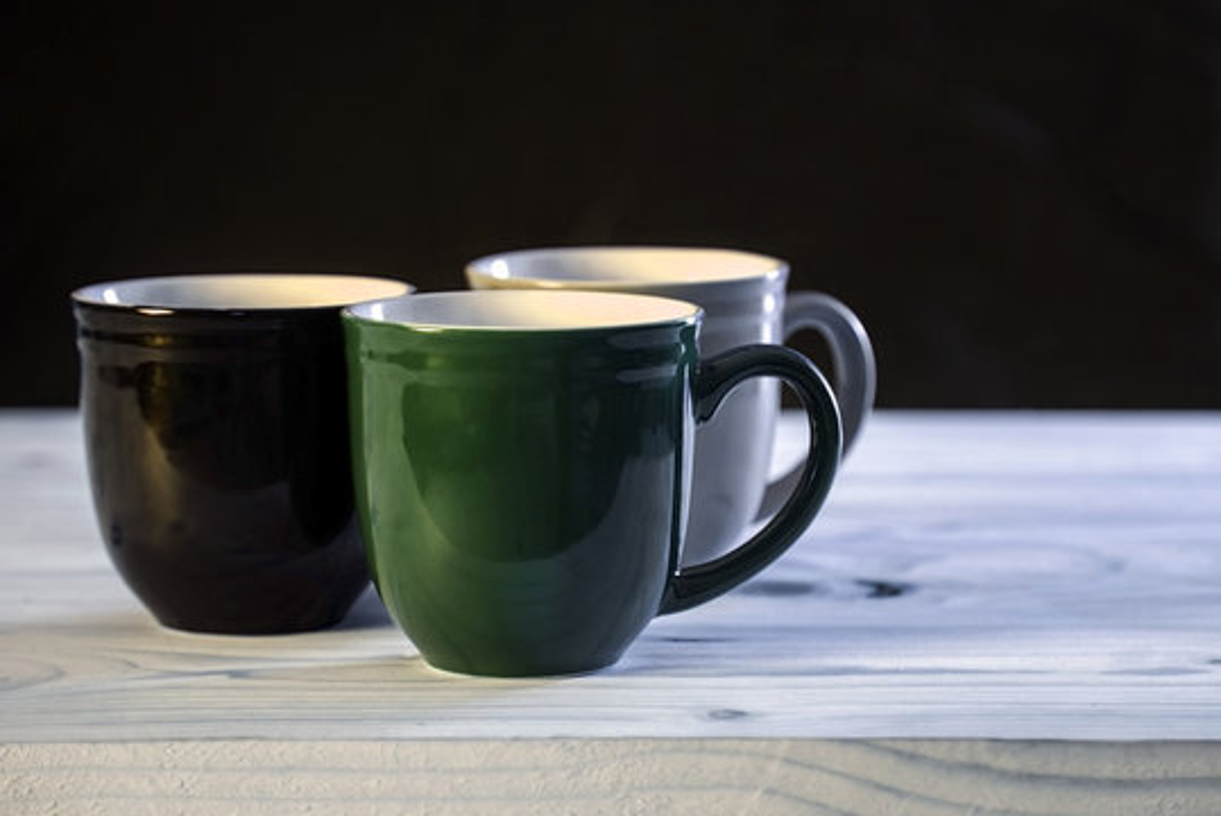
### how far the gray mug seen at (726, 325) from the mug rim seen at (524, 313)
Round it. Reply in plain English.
The straight-line distance between the gray mug seen at (726, 325) and the mug rim seen at (524, 313) is 6 cm.

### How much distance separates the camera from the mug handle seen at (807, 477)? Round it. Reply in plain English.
Looking through the camera, the mug handle seen at (807, 477) is about 80 cm away.

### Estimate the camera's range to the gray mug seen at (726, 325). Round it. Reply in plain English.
The gray mug seen at (726, 325) has a depth from the camera of 86 cm.

